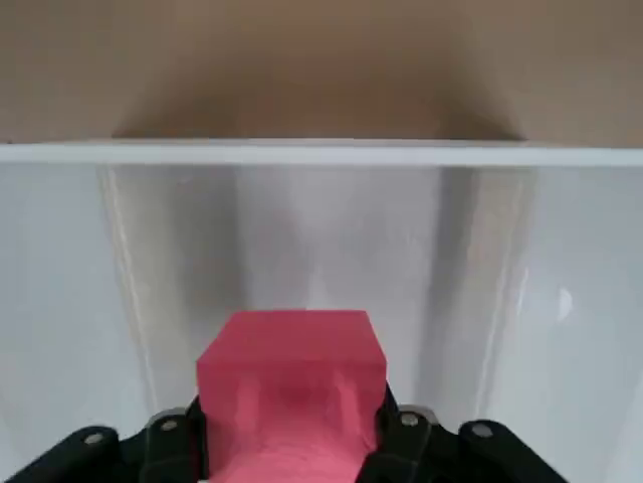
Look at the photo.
Prompt: Find which of the spot at (607, 114) and the spot at (298, 337) lies farther from the camera. Answer in a sentence.
Response: My answer is the spot at (607, 114).

Prompt: Find which of the spot at (480, 35) and the spot at (291, 295) lies farther from the camera. Answer in a sentence.
Response: My answer is the spot at (291, 295).

Prompt: How far away does the spot at (320, 225) sit from the point where this was shot? Tell me briefly.
Response: Approximately 203 millimeters.

Prompt: Not the pixel distance, the real one: how far is the spot at (480, 35) from the spot at (607, 114)? Tell me briefly.
Response: Around 71 millimeters, point to point.

